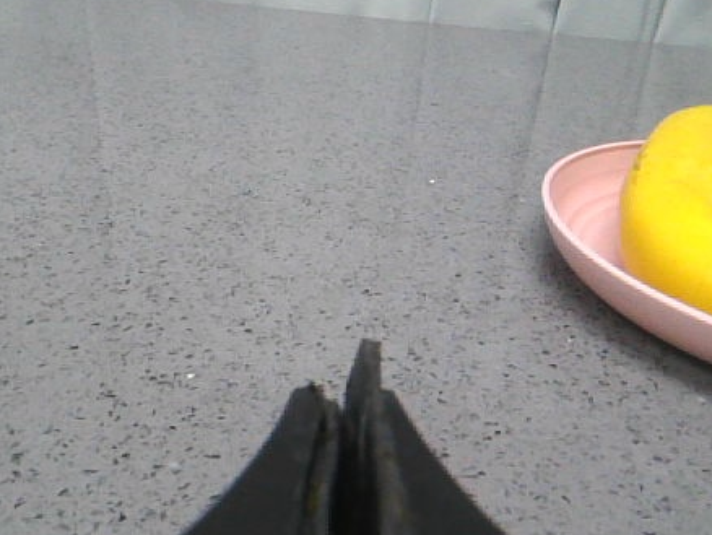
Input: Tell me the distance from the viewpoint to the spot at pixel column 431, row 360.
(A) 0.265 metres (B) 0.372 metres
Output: A
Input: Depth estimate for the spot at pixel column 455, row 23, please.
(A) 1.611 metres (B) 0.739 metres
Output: B
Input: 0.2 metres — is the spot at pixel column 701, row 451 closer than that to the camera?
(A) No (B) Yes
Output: A
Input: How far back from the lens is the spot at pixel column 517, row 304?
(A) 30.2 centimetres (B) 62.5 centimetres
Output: A
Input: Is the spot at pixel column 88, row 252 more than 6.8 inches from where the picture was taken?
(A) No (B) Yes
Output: B
